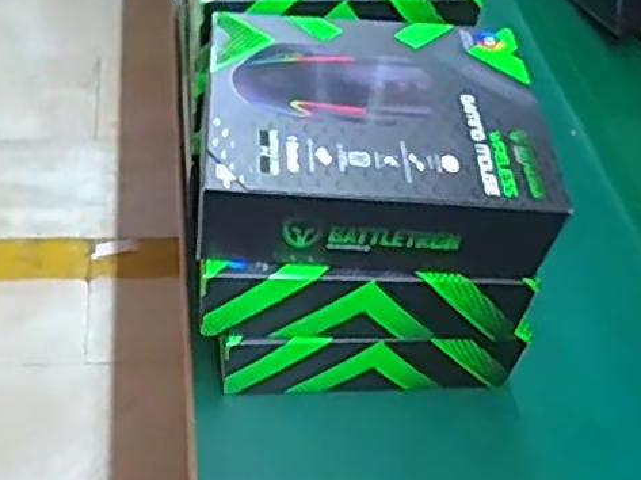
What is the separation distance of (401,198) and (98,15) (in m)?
1.704

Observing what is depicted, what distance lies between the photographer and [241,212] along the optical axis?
41.4cm

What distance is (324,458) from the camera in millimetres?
519

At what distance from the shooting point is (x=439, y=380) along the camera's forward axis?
20.72 inches

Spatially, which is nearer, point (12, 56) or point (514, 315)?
point (514, 315)

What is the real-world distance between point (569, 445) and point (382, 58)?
0.853 feet

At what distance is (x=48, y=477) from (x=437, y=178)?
1032 mm

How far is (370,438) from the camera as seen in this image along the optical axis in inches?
20.56

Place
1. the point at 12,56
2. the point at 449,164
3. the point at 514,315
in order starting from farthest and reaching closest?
the point at 12,56 → the point at 514,315 → the point at 449,164

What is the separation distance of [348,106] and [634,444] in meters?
0.270

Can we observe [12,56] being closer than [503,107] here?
No

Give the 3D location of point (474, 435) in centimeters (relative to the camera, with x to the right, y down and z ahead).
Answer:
(9.6, 12.4, 52.4)

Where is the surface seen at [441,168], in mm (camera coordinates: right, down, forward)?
(60, -35, 430)

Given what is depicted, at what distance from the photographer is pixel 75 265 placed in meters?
1.462

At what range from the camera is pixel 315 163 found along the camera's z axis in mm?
420

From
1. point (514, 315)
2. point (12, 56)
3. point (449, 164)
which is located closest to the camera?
point (449, 164)

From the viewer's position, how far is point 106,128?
1.691m

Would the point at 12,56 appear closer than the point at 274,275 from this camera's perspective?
No

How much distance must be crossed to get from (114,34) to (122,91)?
0.758 ft

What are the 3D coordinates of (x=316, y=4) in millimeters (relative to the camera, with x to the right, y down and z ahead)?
(-4, -146, 528)

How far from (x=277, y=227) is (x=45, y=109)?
4.742 feet

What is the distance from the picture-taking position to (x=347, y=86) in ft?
1.531

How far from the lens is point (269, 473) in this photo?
1.684 feet
